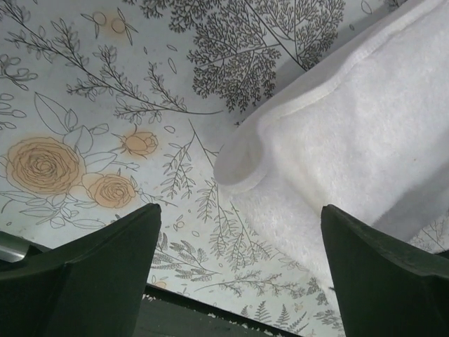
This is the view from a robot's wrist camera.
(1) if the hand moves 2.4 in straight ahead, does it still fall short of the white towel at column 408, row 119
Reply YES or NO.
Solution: YES.
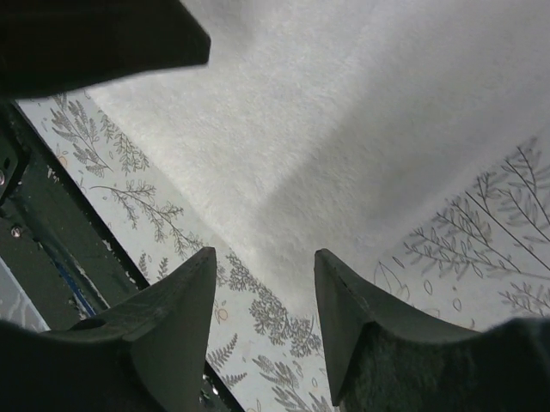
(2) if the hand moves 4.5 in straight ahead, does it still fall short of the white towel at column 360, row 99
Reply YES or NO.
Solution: NO.
